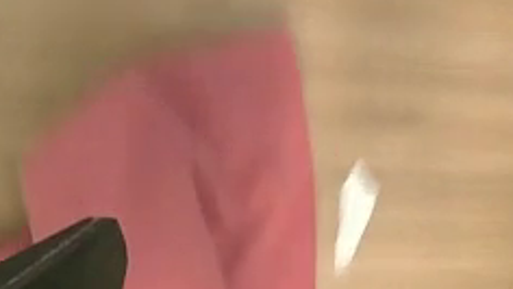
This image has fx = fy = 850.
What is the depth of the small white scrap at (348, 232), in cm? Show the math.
Actual size ≈ 3.4 cm
Opposite edges: (338, 275), (366, 163)
Apparent size = √((366 - 338)² + (275 - 163)²) = 115 px
Distance from the camera = focal length · actual size / apparent size = 850 · 3.4 / 115 = 25.1 cm
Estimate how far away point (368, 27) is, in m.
0.248
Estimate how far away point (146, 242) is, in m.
0.226
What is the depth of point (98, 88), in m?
0.220
